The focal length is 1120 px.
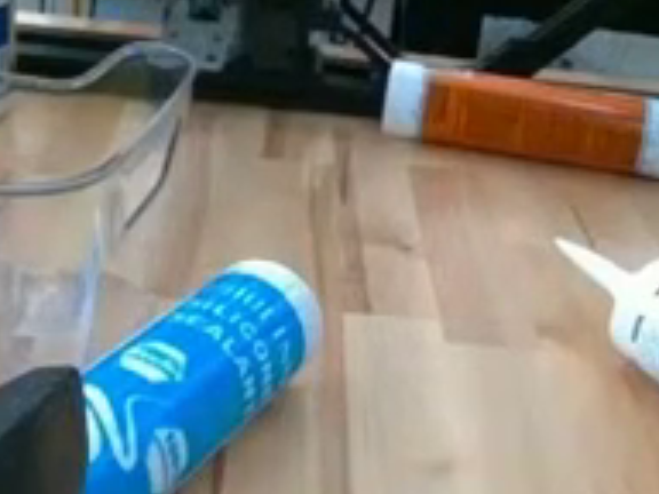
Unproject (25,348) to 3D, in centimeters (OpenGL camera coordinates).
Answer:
(-10.3, -3.4, -38.7)

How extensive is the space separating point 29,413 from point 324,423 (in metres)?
0.315

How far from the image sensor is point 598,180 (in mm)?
667

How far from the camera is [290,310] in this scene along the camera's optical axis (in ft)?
1.280

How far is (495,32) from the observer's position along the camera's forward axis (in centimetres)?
105.8

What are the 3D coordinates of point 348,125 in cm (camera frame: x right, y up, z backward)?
(1.3, 7.7, -70.0)

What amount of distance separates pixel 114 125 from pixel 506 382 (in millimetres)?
305

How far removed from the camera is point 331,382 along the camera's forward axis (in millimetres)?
433

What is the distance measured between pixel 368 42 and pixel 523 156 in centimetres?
15.4

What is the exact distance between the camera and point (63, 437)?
10.2 cm

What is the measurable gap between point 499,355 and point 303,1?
345 mm

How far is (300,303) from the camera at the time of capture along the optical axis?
1.295ft

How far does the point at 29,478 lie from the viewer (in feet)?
0.308

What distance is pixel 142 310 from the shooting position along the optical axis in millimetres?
476

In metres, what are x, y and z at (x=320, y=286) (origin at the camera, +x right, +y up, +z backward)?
(-0.003, -0.018, -0.504)

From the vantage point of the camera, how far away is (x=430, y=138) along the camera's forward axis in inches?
27.48
